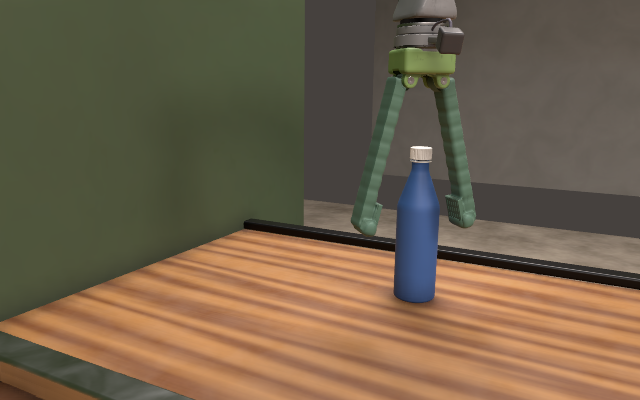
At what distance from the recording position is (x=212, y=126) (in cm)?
100.1

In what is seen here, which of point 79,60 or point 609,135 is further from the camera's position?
point 609,135

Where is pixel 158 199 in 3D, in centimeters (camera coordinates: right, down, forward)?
(-27.8, -0.1, 89.3)

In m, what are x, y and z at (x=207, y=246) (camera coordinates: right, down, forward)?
(-0.217, 0.090, 1.001)

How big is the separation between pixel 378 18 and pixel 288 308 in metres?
6.50

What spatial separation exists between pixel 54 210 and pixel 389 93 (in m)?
0.48

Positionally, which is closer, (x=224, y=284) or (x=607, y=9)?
(x=224, y=284)

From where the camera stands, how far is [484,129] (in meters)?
6.31

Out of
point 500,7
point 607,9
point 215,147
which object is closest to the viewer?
point 215,147

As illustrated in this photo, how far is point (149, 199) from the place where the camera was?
874 mm

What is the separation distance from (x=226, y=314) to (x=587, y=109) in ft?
19.87

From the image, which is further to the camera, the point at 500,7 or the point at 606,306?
the point at 500,7

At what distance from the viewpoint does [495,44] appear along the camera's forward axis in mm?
6087

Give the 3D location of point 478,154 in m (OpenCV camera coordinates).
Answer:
(1.954, -0.561, 6.396)

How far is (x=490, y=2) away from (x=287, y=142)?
563.1 centimetres

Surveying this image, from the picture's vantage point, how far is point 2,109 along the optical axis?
64.1 centimetres

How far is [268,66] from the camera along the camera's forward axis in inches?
45.31

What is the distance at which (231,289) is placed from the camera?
0.79 meters

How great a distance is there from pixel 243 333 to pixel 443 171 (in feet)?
20.48

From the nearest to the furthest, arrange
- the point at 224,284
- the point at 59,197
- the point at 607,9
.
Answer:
the point at 59,197 < the point at 224,284 < the point at 607,9

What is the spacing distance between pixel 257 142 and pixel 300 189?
0.778 feet

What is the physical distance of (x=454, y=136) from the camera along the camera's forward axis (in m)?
0.67

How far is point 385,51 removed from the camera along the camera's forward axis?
22.001ft
